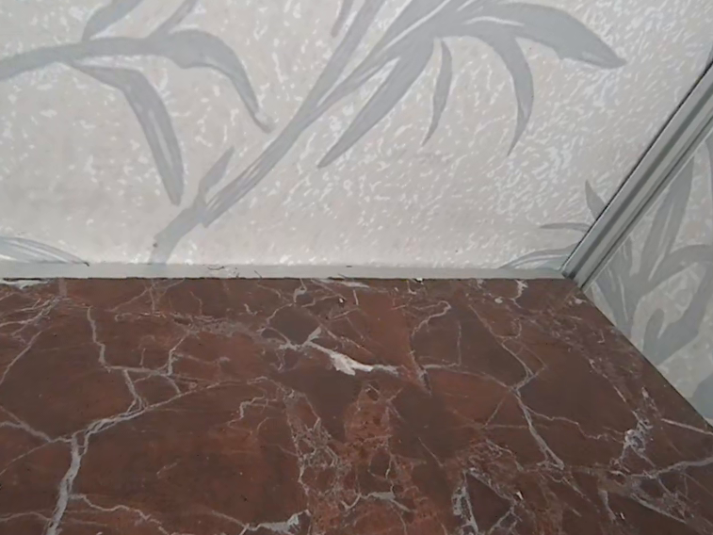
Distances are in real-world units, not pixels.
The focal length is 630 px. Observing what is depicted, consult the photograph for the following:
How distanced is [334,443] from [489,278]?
38.0 centimetres

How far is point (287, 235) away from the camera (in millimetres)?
613

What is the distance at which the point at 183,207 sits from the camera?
52.9cm

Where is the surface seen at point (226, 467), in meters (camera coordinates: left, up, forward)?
(0.085, -0.121, 0.400)

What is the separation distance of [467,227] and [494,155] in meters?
0.088

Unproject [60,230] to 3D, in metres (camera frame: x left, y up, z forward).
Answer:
(0.235, 0.027, 0.481)

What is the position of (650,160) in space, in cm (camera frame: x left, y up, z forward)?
(-36.3, 12.3, 84.2)

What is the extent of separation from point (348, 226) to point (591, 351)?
1.013 feet

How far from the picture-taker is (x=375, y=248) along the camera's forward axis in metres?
0.689

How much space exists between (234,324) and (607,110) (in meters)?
0.497

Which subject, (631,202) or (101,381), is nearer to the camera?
(101,381)

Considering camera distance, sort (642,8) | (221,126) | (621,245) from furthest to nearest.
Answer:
(621,245), (642,8), (221,126)

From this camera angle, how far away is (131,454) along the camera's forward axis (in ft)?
1.232

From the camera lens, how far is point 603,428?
631 millimetres

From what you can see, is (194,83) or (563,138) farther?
(563,138)

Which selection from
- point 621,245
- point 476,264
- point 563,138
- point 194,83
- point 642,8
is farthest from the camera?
point 621,245

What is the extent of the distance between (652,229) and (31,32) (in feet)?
2.476

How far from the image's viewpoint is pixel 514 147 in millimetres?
711

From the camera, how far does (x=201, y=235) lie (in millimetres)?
557

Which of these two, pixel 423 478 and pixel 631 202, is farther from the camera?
pixel 631 202

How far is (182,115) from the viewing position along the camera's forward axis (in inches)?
18.87

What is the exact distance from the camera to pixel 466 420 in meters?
0.546

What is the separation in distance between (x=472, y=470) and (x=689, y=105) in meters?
0.541
